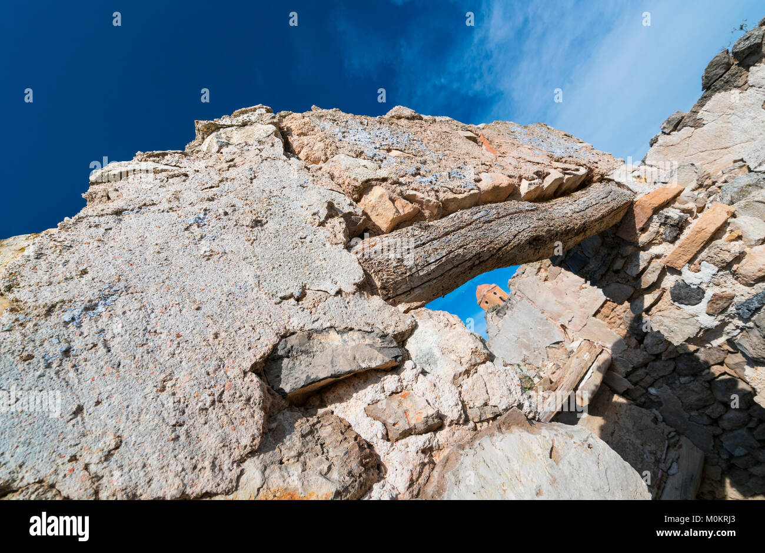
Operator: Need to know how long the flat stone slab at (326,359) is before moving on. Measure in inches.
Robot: Somewhere around 12.2 in.
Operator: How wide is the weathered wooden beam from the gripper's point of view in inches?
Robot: It measures about 8.1 in.
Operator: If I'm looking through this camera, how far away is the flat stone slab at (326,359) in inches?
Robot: Roughly 36.7 in.
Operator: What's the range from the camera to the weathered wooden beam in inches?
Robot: Depth: 51.2 in.
